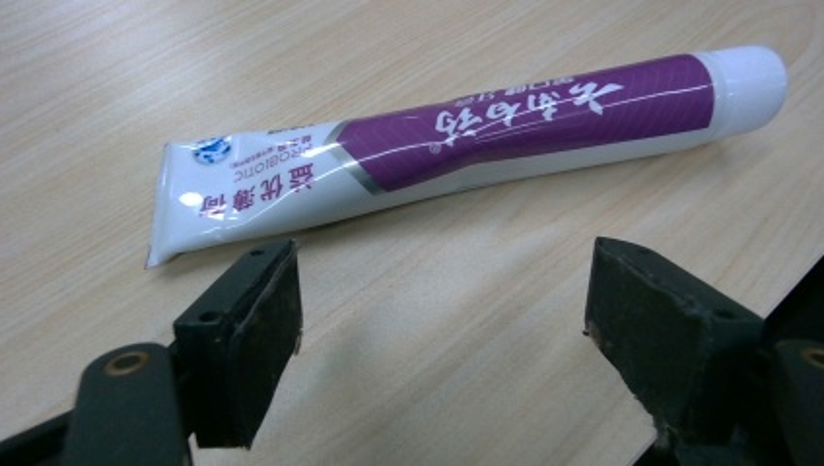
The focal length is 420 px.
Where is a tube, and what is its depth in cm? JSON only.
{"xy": [467, 146], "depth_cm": 12.5}
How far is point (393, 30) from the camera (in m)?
0.18
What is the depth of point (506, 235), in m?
0.14
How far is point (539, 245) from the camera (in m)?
0.13
